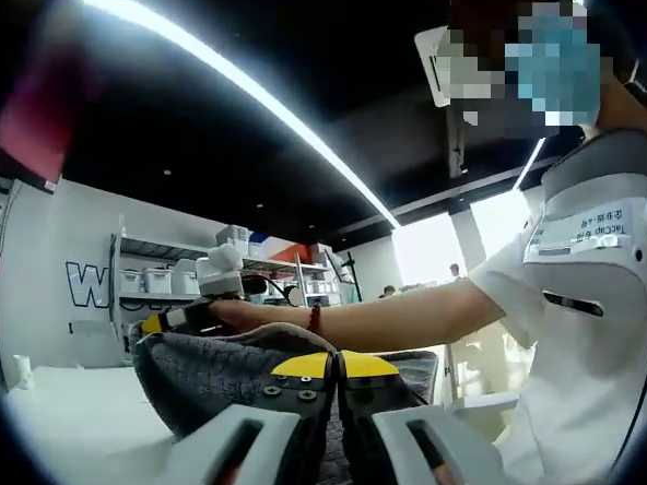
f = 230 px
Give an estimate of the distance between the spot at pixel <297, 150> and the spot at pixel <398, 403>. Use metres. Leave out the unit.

3.05

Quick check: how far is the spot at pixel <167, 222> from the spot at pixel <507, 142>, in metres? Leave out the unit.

5.86

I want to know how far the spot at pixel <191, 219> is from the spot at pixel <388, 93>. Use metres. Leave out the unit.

3.17

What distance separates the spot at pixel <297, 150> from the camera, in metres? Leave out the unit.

2.82

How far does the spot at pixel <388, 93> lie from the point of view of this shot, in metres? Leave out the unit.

2.16

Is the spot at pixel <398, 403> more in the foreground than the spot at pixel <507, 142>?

Yes.

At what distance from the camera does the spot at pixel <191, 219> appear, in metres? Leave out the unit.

3.10

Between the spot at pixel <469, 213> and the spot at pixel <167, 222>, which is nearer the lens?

spot at pixel <167, 222>

